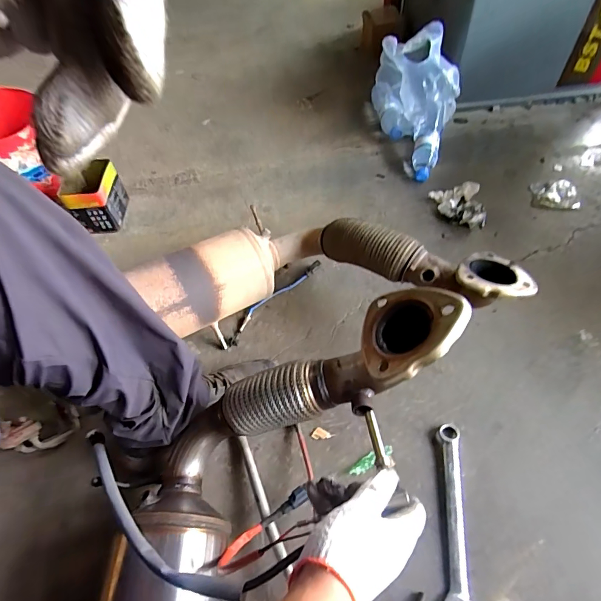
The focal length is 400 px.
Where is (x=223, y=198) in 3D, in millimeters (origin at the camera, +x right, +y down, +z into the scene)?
(-204, -261, 1083)

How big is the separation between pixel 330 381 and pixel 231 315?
0.37 m

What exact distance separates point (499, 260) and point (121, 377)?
0.57 metres

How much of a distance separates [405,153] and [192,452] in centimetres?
92.6

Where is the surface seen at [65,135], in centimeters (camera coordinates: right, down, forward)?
(-7.3, -5.0, 12.9)

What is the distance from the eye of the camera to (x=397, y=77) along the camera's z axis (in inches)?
43.26

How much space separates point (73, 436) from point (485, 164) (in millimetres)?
1101

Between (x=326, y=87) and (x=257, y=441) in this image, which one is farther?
(x=326, y=87)

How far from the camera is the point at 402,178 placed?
102.9 cm

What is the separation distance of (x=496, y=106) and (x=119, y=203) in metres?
1.05

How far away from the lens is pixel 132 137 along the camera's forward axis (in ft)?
3.85

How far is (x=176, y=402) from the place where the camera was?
537 mm

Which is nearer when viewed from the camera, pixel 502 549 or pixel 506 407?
pixel 502 549

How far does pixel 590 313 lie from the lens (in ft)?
2.52

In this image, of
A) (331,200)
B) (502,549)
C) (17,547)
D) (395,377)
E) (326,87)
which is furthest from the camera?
(326,87)

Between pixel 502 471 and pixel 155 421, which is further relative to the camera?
pixel 502 471

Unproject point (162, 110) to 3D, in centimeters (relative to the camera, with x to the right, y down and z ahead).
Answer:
(-39.0, -52.8, 118.6)

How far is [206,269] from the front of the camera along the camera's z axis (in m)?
0.69

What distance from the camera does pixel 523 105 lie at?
3.900 feet

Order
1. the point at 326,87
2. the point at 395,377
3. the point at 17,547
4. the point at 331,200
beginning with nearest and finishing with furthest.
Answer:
the point at 395,377 < the point at 17,547 < the point at 331,200 < the point at 326,87

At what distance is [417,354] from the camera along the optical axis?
37.1 cm

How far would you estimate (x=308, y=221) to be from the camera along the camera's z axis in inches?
37.49

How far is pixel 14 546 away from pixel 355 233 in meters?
0.75
